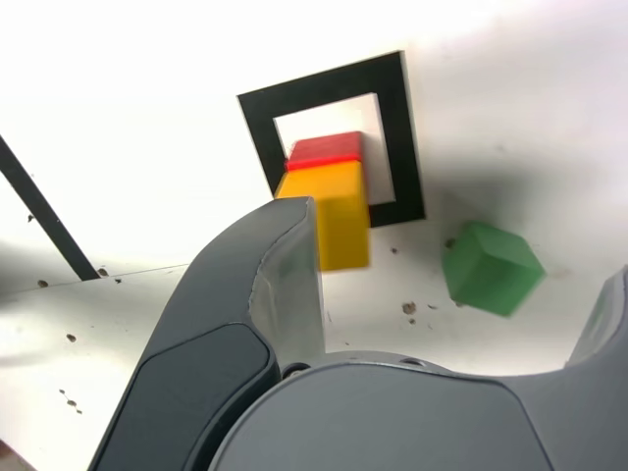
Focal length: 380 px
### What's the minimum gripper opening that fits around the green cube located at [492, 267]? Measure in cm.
6.1 centimetres

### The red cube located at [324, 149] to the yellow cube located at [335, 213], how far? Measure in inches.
2.3 inches

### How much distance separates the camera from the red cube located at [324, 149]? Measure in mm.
212 millimetres

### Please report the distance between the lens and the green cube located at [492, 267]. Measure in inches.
8.8 inches

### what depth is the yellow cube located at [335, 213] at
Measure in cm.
16.8 centimetres

